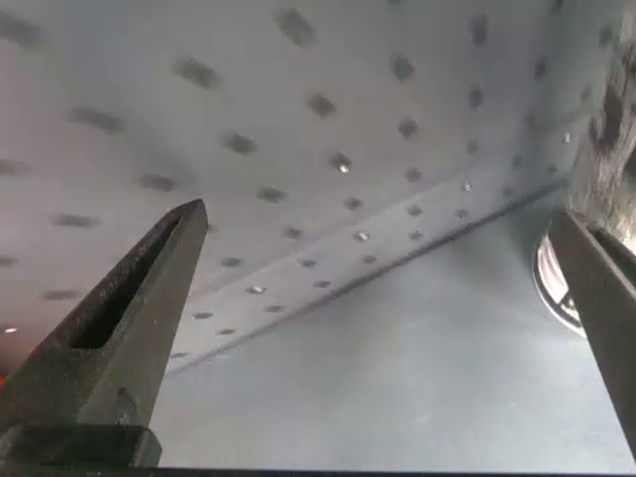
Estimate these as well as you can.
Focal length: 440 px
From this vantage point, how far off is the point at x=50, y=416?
2.6 inches.
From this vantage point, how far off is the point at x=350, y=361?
7.8 inches.
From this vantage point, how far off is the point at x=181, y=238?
4.4 inches.
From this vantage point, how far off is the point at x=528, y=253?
8.2 inches.
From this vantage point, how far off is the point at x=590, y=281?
4.0 inches.
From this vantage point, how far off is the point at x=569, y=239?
4.4 inches.
